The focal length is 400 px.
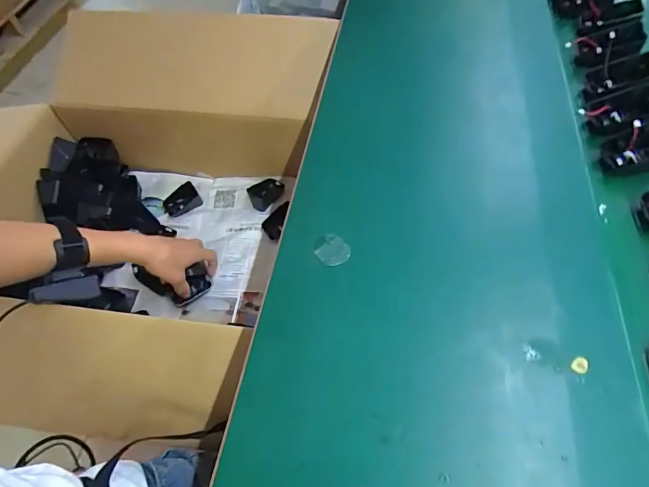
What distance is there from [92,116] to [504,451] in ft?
2.64

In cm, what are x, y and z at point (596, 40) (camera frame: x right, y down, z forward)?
(32.9, -24.5, 47.6)

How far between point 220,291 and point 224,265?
52 mm

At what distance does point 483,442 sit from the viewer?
272 mm

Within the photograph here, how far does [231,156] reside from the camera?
0.73 m

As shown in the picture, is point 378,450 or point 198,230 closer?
point 378,450

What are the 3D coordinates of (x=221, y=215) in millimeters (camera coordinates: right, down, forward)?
(-198, -53, 768)

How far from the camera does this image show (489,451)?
26.8cm

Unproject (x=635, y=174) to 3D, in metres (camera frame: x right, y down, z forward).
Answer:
(0.310, -0.068, 0.390)

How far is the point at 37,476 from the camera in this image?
13.45 inches

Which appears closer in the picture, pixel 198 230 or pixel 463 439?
pixel 463 439

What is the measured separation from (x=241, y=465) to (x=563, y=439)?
0.769 feet

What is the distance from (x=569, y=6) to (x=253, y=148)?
522 millimetres

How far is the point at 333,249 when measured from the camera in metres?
0.37

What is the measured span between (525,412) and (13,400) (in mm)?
581

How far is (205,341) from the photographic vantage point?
1.549 feet

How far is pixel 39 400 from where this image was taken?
0.50 metres

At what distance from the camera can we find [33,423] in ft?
1.68

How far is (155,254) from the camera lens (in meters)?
0.56

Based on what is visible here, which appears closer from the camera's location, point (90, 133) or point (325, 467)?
point (325, 467)

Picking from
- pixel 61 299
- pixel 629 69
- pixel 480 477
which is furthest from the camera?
pixel 61 299

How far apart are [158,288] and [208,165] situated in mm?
247

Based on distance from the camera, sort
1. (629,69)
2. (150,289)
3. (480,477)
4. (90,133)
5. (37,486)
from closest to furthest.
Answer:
(480,477)
(37,486)
(629,69)
(150,289)
(90,133)
